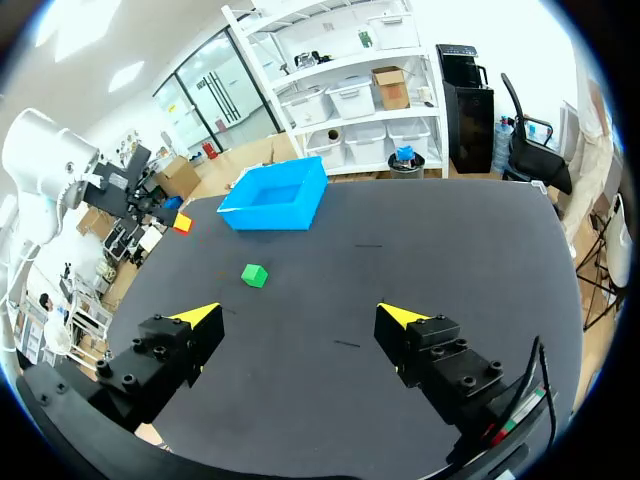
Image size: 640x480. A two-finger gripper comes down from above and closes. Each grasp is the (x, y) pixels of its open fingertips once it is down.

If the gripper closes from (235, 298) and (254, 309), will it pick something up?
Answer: No

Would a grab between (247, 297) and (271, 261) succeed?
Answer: Yes

